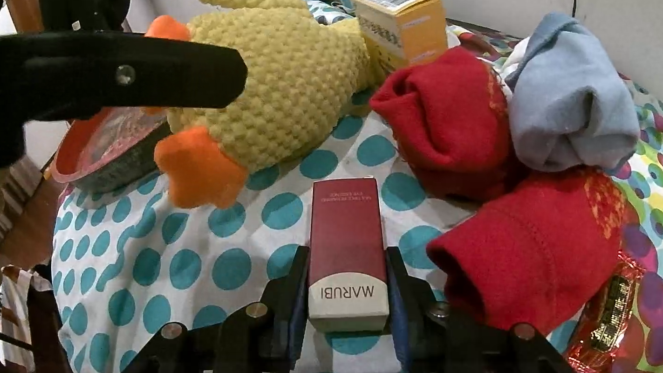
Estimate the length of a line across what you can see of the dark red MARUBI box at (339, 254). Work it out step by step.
Physical size ≈ 2.9 cm
Edge pixels: (308, 256), (385, 253)
Apparent size = √((385 − 308)² + (256 − 253)²) = 77 px
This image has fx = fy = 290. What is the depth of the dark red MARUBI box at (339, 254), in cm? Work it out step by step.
Distance from the camera = focal length × physical size ÷ apparent size = 290 × 2.9 ÷ 77 = 10.9 cm
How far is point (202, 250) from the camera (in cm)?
15.1
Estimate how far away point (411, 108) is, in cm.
11.0
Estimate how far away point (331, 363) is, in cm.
10.4
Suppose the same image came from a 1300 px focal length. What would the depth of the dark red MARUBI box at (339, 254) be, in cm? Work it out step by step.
Distance from the camera = focal length × physical size ÷ apparent size = 1300 × 2.9 ÷ 77 = 49.0 cm
